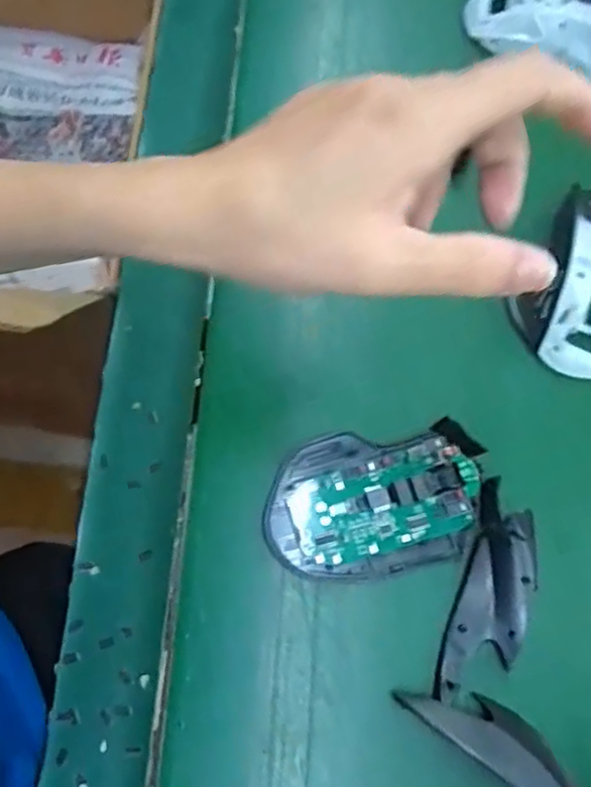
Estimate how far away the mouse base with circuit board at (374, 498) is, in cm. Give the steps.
Edge pixels: (263, 520), (482, 487)
Real size: about 11.2 cm
Size in the image = sqrt((482 - 263)^2 + (520 - 487)^2) = 221 px
Focal length: about 650 px
Depth = focal length * real size / size in the image = 650 * 11.2 / 221 = 32.9 cm
